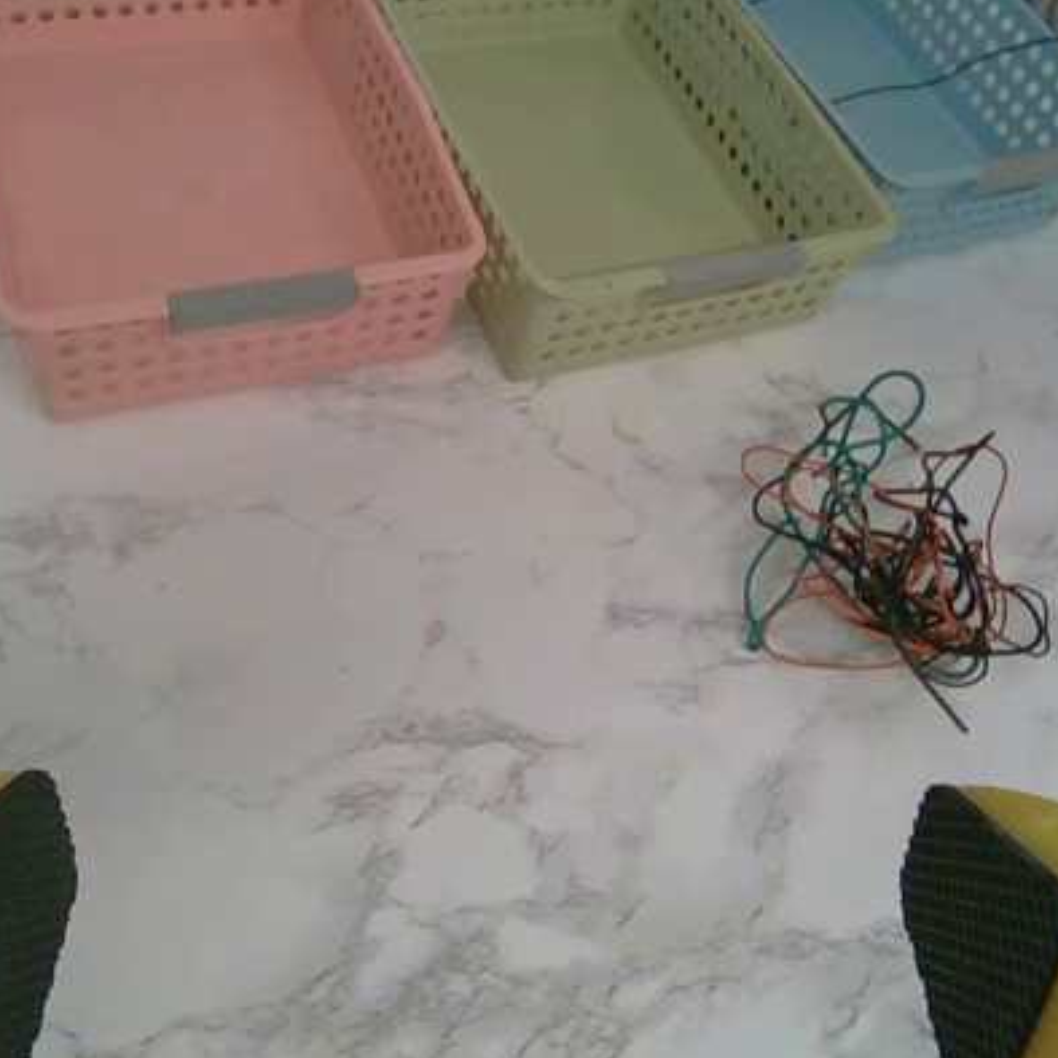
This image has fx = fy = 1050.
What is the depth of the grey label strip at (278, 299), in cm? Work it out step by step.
Real size ≈ 7.8 cm
Edges: (171, 313), (358, 289)
Size in pixels = sqrt((358 - 171)^2 + (313 - 289)^2) = 189 px
Depth = focal length * real size / size in pixels = 1050 * 7.8 / 189 = 43.3 cm
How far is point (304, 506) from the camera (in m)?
0.482
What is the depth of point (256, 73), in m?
0.621
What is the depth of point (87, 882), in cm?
38.5
